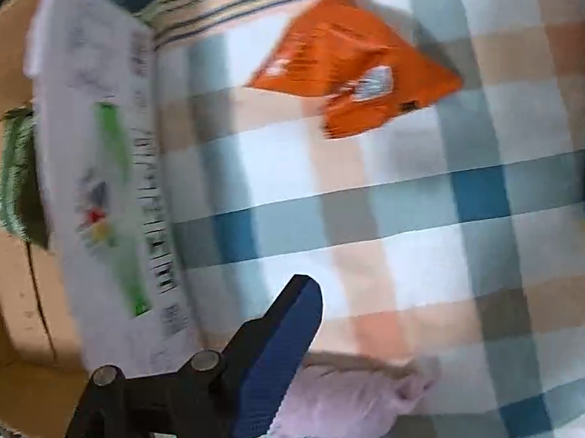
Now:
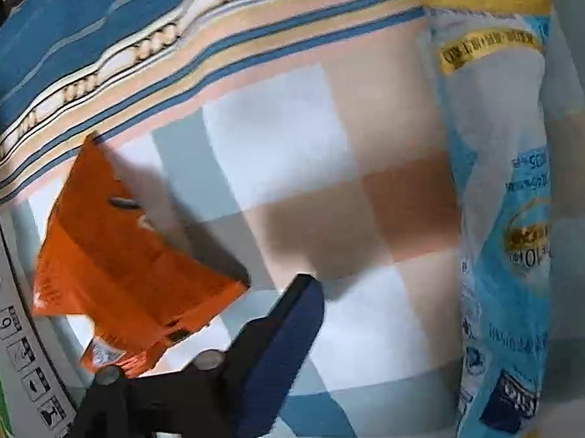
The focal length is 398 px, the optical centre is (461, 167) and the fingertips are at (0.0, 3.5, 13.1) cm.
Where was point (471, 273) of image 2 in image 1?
out of view
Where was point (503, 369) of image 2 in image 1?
out of view
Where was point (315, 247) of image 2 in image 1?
[514, 61]
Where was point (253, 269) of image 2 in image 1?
[467, 76]
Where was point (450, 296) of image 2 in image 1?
[584, 105]
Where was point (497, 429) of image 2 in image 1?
out of view
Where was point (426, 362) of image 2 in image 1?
[568, 146]
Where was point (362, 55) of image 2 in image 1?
out of view
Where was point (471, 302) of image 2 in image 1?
out of view
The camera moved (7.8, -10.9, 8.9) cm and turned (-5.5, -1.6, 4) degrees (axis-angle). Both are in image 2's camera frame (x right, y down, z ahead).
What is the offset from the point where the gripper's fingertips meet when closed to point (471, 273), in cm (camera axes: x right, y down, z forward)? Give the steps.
In image 1: out of view, so can't triangulate
Depth by eye ≈ 10.9 cm
Right of the camera = (x - centre x) · depth / focal length = (471 - 461) · 10.9 / 398 = 0.3 cm
Down from the camera = (y - centre y) · depth / focal length = (273 - 167) · 10.9 / 398 = 2.9 cm
Offset = (right, down, depth) - fingertips = (0.3, 2.9, 10.9) - (0.0, 3.5, 13.1) = (0.3, -0.6, -2.2) cm
If I closed now, would that point be between the fingertips? maybe
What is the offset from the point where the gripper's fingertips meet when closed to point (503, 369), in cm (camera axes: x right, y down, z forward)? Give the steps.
In image 1: out of view, so can't triangulate
Depth by eye ≈ 11.2 cm
Right of the camera ≈ 1.3 cm
Down from the camera ≈ 6.3 cm
Offset = (right, down, depth) - fingertips = (1.3, 6.3, 11.2) - (0.0, 3.5, 13.1) = (1.3, 2.8, -1.9) cm
If I closed now, would that point be between the fingertips? no
